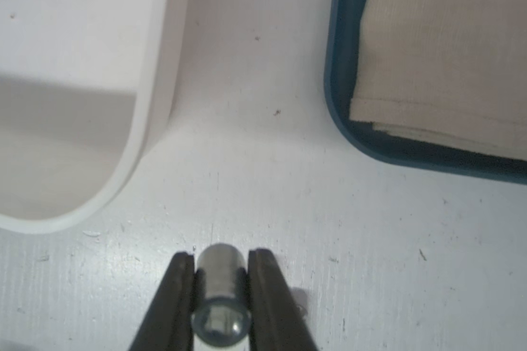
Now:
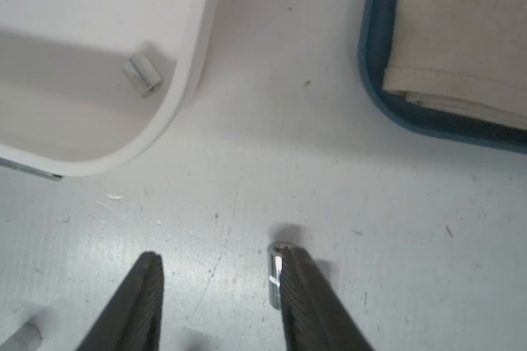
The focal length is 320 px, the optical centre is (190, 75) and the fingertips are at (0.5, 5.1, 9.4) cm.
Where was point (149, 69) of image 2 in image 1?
[118, 104]
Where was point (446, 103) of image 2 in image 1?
[411, 132]
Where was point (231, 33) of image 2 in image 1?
[199, 60]
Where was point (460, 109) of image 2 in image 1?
[425, 137]
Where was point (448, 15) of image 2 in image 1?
[410, 44]
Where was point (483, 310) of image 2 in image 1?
[459, 333]
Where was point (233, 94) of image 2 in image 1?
[204, 126]
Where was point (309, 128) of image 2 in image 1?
[281, 159]
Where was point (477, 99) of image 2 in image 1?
[441, 130]
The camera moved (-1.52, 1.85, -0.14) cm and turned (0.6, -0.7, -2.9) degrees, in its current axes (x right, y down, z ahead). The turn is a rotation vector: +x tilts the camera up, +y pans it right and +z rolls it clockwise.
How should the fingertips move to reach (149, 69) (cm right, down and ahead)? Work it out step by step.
In image 1: (118, 104)
Lens distortion: small
Corrected for the turn = (118, 104) rotated by (-0.6, 0.7, 2.9) degrees = (121, 104)
Parallax in y = 104 - 69 = 35 px
Pixels from centre = 104 - 75 = 29 px
Depth = (focal length × move down - pixels from centre × move ahead) / parallax = (320 × 1.85 - 29 × (-0.14)) / 35 = (592 - (-4.06)) / 35 = 596.06 / 35 = 17.0 cm
Right of the camera = (x - centre x) × depth / focal length = (149 - 190) × 17.0 / 320 = -2.2 cm
Down from the camera = (y - centre y) × depth / focal length = (69 - 75) × 17.0 / 320 = -0.3 cm
Offset = (right, down, depth) - fingertips = (-2.2, -0.3, 17.0) - (0.5, 5.1, 9.4) = (-2.7, -5.4, 7.6) cm
Between the fingers? no
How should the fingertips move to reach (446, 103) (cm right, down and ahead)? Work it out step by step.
In image 1: (411, 132)
Lens distortion: small
Corrected for the turn = (411, 132) rotated by (-0.6, 0.7, 2.9) degrees = (414, 147)
Parallax in y = 147 - 103 = 44 px
Pixels from centre = 147 - 75 = 72 px
Depth = (focal length × move down - pixels from centre × move ahead) / parallax = (320 × 1.85 - 72 × (-0.14)) / 44 = (592 - (-10.08)) / 44 = 602.08 / 44 = 13.7 cm
Right of the camera = (x - centre x) × depth / focal length = (446 - 190) × 13.7 / 320 = 11.0 cm
Down from the camera = (y - centre y) × depth / focal length = (103 - 75) × 13.7 / 320 = 1.2 cm
Offset = (right, down, depth) - fingertips = (11.0, 1.2, 13.7) - (0.5, 5.1, 9.4) = (10.5, -3.9, 4.3) cm
Between the fingers? no
